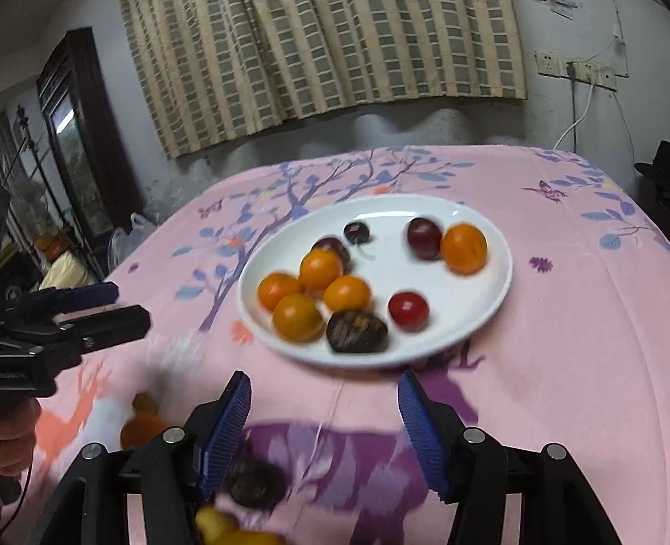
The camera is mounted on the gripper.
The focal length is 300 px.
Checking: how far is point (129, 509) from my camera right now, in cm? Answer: About 13.2 centimeters
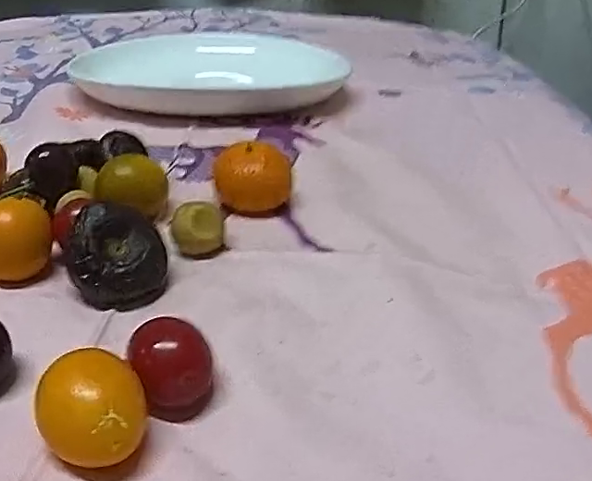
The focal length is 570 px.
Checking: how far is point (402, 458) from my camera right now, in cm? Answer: About 17.1 centimeters
